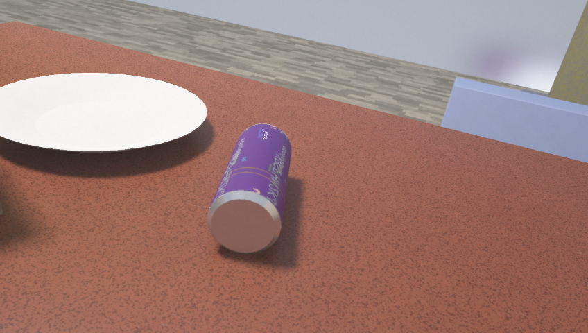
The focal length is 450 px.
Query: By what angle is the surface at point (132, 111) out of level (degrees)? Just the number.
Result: 0
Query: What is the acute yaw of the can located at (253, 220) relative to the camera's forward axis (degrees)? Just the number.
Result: 1
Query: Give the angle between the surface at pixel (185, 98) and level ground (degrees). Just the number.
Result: 27
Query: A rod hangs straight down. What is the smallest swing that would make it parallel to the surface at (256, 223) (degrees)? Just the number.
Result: 0
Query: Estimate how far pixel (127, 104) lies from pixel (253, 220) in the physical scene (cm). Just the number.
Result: 30.7
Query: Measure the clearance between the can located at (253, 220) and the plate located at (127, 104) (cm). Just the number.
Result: 5.3
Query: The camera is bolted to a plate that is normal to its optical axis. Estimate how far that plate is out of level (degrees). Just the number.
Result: 63
